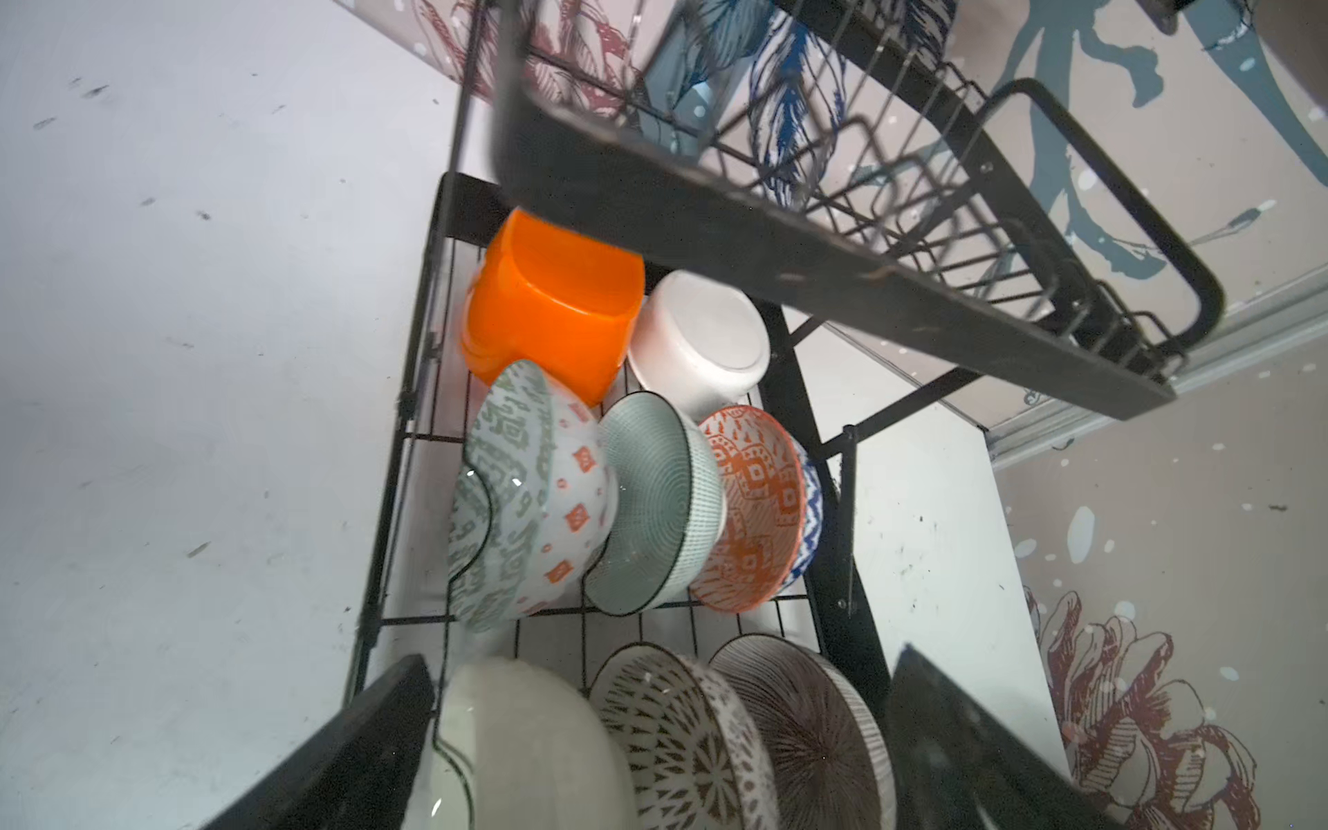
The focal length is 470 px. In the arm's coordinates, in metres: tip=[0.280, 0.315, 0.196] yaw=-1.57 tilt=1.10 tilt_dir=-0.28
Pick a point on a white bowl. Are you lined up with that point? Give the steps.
White bowl: at (698, 353)
Going straight down, the gripper lands at: (474, 706)
Offset right in the image ≈ 0.098 m
Offset up in the image ≈ 0.196 m
Image right, in the arm's axes = (cos(yaw), sin(yaw)) = (cos(-1.57), sin(-1.57)) = (0.001, -1.000)
Image up, in the arm's axes = (-sin(yaw), cos(yaw)) = (1.000, 0.001)
Move = offset right × image right + offset up × image up = 0.098 × (0.001, -1.000) + 0.196 × (1.000, 0.001) = (0.196, -0.098) m
New position = tip + move = (0.280, 0.315) + (0.196, -0.098) = (0.476, 0.217) m
Length of the move = √(0.196² + (-0.098)²) = 0.219 m
Lined up (within 0.02 m)? 0.219 ≥ 0.02, so no
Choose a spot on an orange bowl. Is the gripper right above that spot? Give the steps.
Orange bowl: at (555, 295)
Going straight down, the gripper lands at: (474, 706)
Offset right in the image ≈ -0.009 m, after correcting for the viewing angle (in raw pixels, the point is right of the landing spot)
Offset up in the image ≈ 0.182 m
Image right, in the arm's axes = (cos(yaw), sin(yaw)) = (cos(-1.57), sin(-1.57)) = (0.001, -1.000)
Image up, in the arm's axes = (-sin(yaw), cos(yaw)) = (1.000, 0.001)
Move = offset right × image right + offset up × image up = -0.009 × (0.001, -1.000) + 0.182 × (1.000, 0.001) = (0.182, 0.009) m
New position = tip + move = (0.280, 0.315) + (0.182, 0.009) = (0.462, 0.324) m
Length of the move = √(0.182² + 0.009²) = 0.182 m
Lined up (within 0.02 m)? 0.182 ≥ 0.02, so no
